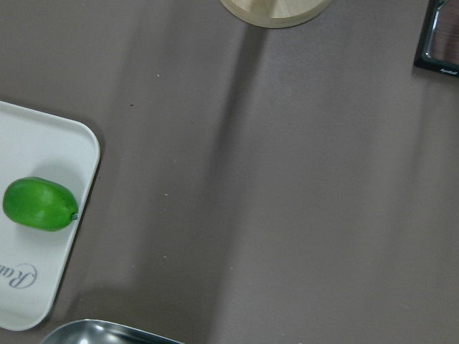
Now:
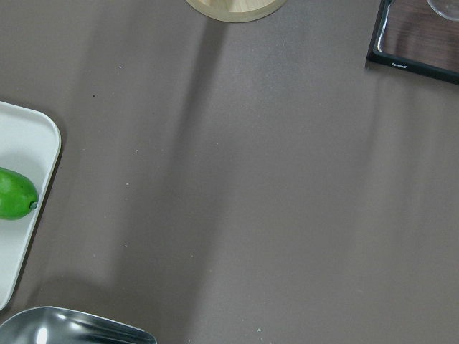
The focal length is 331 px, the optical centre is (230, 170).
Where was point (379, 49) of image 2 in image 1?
[428, 55]
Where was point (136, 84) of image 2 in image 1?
[174, 93]
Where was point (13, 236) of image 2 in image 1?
[55, 247]
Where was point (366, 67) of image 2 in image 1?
[413, 73]
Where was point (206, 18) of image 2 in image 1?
[246, 25]
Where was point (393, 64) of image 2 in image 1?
[442, 70]
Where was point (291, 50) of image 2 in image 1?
[333, 56]
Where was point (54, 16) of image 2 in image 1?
[91, 25]
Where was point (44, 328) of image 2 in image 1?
[85, 340]
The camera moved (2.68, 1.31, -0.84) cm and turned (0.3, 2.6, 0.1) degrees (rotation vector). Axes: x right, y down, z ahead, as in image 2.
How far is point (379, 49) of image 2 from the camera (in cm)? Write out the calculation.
Same point in image 1: (428, 55)
Lens distortion: small
With the camera's turn undone = (428, 55) rotated by (-0.3, -2.6, -0.1) degrees = (408, 60)
Parallax in x = 408 - 379 = 29 px
Pixels from centre = 408 - 230 = 178 px
Depth = (focal length * move right - pixels from centre * move ahead) / parallax = (331 * 2.68 - 178 * (-0.84)) / 29 = (887.08 - (-149.52)) / 29 = 1036.6 / 29 = 35.7 cm
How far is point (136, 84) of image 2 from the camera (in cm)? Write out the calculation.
Same point in image 1: (174, 93)
Lens distortion: small
With the camera's turn undone = (174, 93) rotated by (-0.3, -2.6, -0.1) degrees = (158, 94)
Parallax in x = 158 - 136 = 22 px
Pixels from centre = 158 - 230 = -72 px
Depth = (focal length * move right - pixels from centre * move ahead) / parallax = (331 * 2.68 - (-72) * (-0.84)) / 22 = (887.08 - 60.48) / 22 = 826.6 / 22 = 37.6 cm
